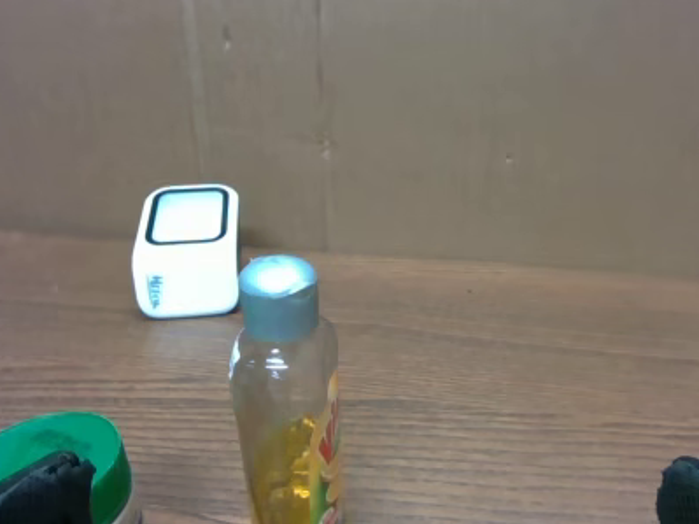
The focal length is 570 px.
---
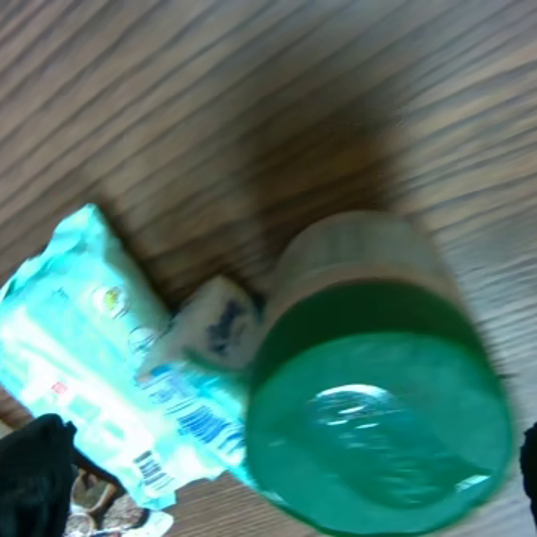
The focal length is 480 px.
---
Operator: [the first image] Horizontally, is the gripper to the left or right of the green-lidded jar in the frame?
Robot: right
